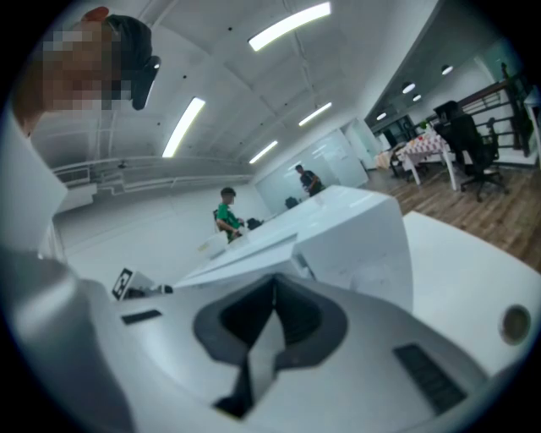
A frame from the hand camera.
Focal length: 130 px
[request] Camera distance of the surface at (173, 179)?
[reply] About 241.3 cm.
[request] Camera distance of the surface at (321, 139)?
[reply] About 435.1 cm.
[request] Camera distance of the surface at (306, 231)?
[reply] About 12.9 cm.
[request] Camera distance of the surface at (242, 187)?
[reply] About 523.1 cm.
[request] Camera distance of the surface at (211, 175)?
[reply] About 361.6 cm.
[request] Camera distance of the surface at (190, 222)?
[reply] About 294.3 cm.
